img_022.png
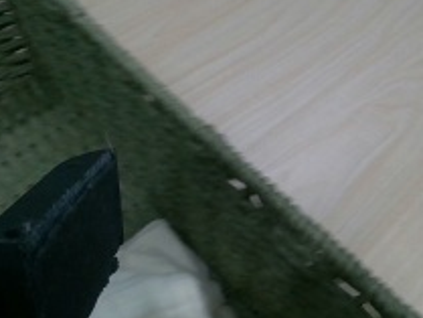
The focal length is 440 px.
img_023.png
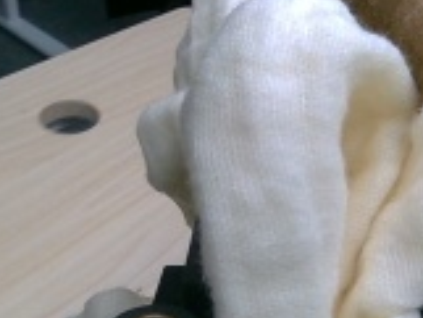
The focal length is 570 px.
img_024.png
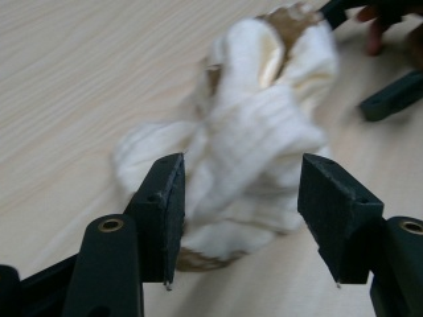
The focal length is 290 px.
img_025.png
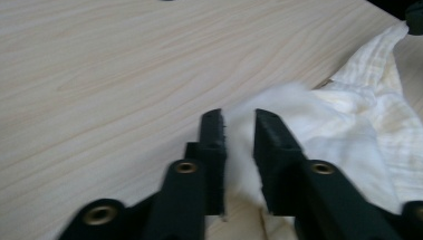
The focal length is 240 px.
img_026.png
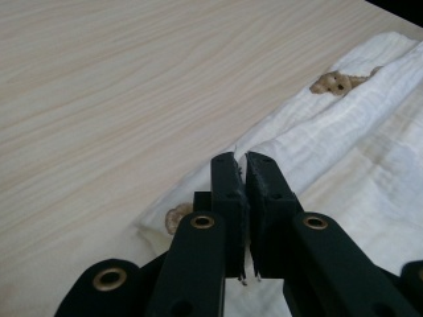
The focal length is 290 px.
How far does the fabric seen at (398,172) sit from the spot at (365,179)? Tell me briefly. approx 1.2 inches
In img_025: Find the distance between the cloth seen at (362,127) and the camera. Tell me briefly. Depth: 7.8 inches.
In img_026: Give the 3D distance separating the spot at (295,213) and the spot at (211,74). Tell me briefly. Best guess: 8.1 inches.
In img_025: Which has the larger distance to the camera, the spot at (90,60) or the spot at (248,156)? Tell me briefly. The spot at (90,60) is the farther one.
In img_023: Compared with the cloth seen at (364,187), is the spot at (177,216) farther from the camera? Yes
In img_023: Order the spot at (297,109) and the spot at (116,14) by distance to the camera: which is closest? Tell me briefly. The spot at (297,109) is the nearer one.
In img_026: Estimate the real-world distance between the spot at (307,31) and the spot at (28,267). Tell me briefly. About 13.0 inches, straight-line.
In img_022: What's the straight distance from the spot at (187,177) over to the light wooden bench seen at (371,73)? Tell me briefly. About 8.1 inches.
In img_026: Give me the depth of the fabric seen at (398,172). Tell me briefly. Approximately 8.2 inches.
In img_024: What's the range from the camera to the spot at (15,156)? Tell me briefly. It's about 6.6 inches away.
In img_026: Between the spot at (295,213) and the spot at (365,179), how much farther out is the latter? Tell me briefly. Something like 5.0 inches.
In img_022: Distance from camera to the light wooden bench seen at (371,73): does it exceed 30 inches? No
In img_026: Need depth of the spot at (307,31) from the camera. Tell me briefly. 12.5 inches, roughly.
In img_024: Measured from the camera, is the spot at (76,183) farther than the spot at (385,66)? No
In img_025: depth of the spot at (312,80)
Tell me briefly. Depth: 9.3 inches.
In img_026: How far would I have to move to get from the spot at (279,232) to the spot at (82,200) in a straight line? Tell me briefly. I get 5.6 inches.
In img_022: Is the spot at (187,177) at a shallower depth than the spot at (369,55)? Yes
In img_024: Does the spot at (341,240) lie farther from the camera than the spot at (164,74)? No
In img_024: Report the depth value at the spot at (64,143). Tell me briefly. 6.9 inches or so.
